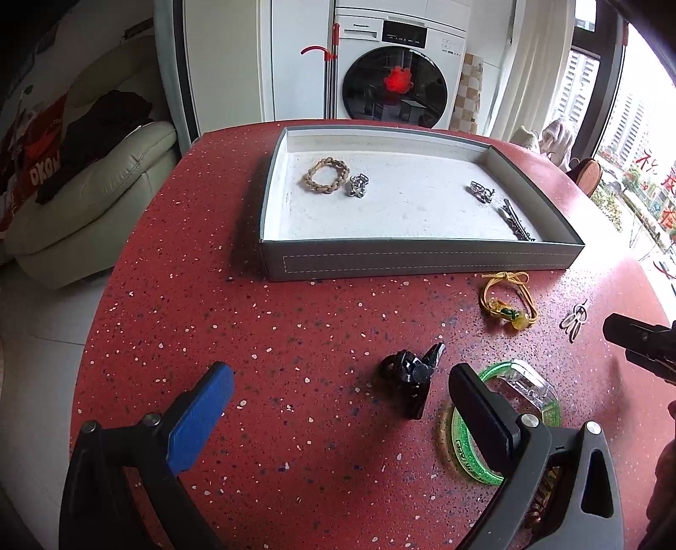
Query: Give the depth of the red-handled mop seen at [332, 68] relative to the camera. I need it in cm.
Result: 69.1cm, roughly.
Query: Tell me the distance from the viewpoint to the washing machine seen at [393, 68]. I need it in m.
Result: 0.812m from the camera.
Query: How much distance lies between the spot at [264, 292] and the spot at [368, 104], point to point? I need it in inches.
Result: My estimate is 46.1in.
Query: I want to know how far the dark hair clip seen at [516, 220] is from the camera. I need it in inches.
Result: 8.5in, roughly.
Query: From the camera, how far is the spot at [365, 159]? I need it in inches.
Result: Approximately 10.9in.
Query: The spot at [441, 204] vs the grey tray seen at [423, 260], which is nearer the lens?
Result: It's the grey tray seen at [423, 260].
